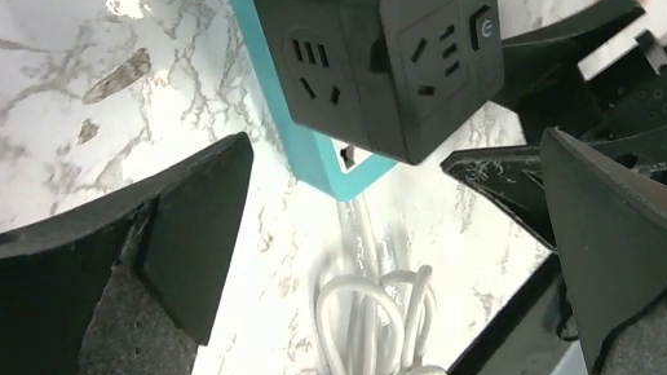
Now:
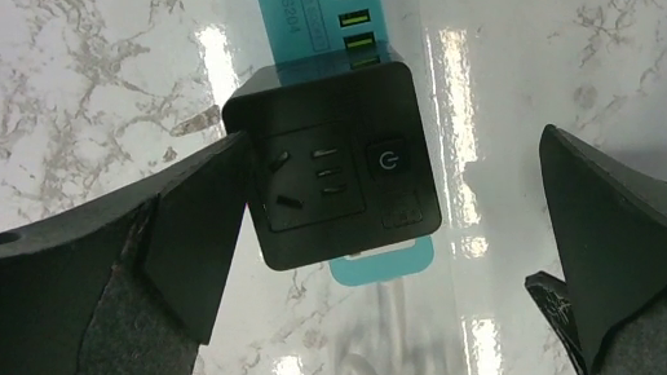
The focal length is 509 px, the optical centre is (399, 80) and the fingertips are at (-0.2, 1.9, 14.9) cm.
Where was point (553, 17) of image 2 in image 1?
out of view
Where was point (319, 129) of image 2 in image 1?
[445, 9]
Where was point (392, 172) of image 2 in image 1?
[489, 39]
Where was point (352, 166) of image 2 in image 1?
[462, 41]
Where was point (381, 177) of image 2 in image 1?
[484, 45]
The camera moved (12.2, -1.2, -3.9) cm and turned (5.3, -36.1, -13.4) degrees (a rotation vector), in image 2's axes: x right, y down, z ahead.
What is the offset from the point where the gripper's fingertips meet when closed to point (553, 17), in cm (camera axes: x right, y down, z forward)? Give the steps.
Match in image 1: out of view, so can't triangulate
Depth by eye ≈ 25.0 cm
Right of the camera = (x − centre x) × depth / focal length = (553 − 399) × 25.0 / 509 = 7.6 cm
Down from the camera = (y − centre y) × depth / focal length = (17 − 80) × 25.0 / 509 = -3.1 cm
Offset = (right, down, depth) − fingertips = (7.6, -3.1, 25.0) − (-0.2, 1.9, 14.9) = (7.8, -5.0, 10.1) cm
If I closed now, would that point be between the fingertips? no
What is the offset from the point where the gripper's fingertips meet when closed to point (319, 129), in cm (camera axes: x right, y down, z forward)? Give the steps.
Match in image 1: (445, 9)
Lens distortion: small
With the camera's turn undone = (445, 9) rotated by (-5.3, 36.1, 13.4) degrees = (857, 106)
Disparity in x = 857 − 319 = 538 px
Pixels from centre = 857 − 399 = 458 px
Depth = (focal length × move right − pixels from centre × move ahead) / disparity = (509 × 12.2 − 458 × (-3.9)) / 538 = (6209.8 − (-1786.2)) / 538 = 7996 / 538 = 14.9 cm
Right of the camera = (x − centre x) × depth / focal length = (319 − 399) × 14.9 / 509 = -2.3 cm
Down from the camera = (y − centre y) × depth / focal length = (129 − 80) × 14.9 / 509 = 1.4 cm
Offset = (right, down, depth) − fingertips = (-2.3, 1.4, 14.9) − (-0.2, 1.9, 14.9) = (-2.1, -0.5, 0.0) cm
If I closed now, would that point be between the fingertips? maybe
